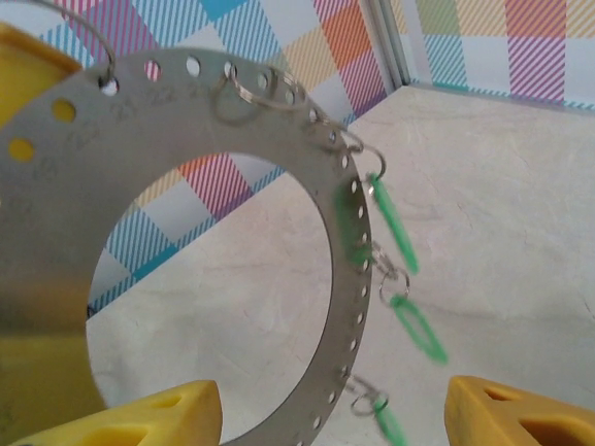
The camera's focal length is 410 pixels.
Prompt: Which direction, right or left, gets the round metal plate at x=65, y=198 over to the green-tagged key at x=406, y=251? Format: JSON
Response: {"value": "right"}

Prompt: Look at the round metal plate at x=65, y=198. Is the green-tagged key at x=406, y=251 farther from the camera than that, or closer? Format: JSON
Response: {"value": "farther"}

